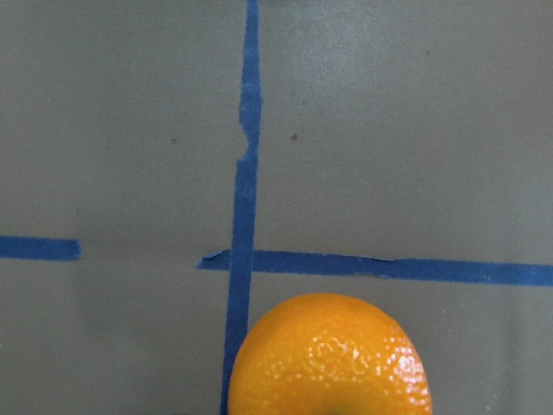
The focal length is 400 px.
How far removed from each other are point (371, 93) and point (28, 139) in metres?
0.159

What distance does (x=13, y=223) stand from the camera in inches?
7.06

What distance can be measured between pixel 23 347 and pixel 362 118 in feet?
0.609

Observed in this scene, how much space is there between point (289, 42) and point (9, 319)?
0.179 m

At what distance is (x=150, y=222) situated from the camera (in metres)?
0.181

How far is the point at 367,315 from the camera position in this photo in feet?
0.489

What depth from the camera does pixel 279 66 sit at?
0.186 meters

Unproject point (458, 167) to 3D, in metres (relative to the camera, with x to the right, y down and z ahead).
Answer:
(0.085, -0.018, 0.187)

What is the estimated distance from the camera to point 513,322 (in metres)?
0.185

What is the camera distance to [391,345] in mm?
142

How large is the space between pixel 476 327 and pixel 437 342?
2.0cm

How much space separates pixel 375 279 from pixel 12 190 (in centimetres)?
17.0

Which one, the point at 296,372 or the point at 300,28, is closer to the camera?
the point at 296,372

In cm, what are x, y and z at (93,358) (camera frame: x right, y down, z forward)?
(-8.2, 6.8, 17.8)

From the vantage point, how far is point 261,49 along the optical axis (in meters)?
0.186

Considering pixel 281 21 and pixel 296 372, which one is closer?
pixel 296 372

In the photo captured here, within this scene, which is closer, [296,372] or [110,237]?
[296,372]

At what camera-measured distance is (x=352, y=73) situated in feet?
0.614

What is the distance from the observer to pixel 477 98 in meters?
0.188

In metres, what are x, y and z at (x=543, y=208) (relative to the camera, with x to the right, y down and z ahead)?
(0.126, 0.001, 0.187)

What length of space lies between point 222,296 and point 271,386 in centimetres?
5.8
